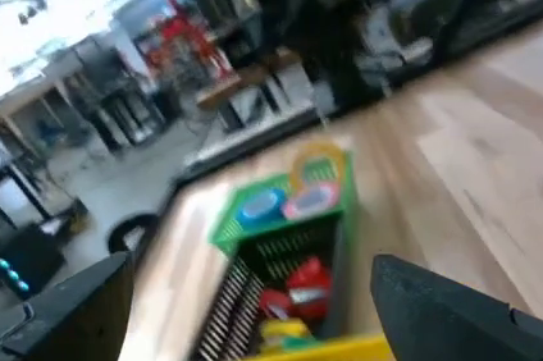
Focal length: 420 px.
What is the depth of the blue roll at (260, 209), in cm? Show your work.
Actual size ≈ 5.8 cm
Edge pixels: (235, 218), (285, 201)
Apparent size = √((285 - 235)² + (218 - 201)²) = 53 px
Depth = focal length × actual size / apparent size = 420 × 5.8 / 53 = 46.0 cm
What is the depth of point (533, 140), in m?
0.39
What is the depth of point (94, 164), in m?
4.50
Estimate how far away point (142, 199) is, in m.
3.69
